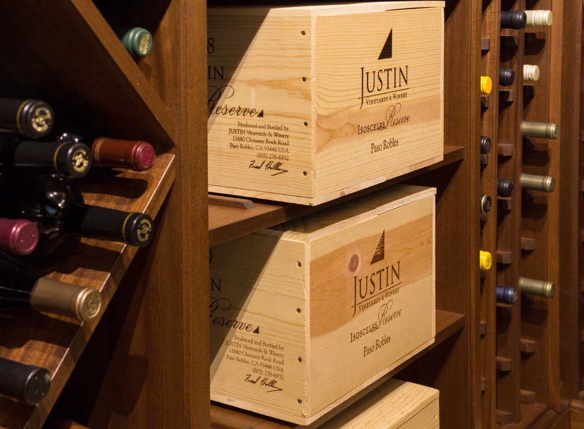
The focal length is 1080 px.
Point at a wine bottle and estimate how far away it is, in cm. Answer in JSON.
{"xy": [117, 152], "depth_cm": 127.9}
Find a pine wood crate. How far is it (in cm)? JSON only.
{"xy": [322, 304], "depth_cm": 164.6}
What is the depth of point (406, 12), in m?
1.761
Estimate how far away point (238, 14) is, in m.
1.578
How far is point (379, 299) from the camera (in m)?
1.814
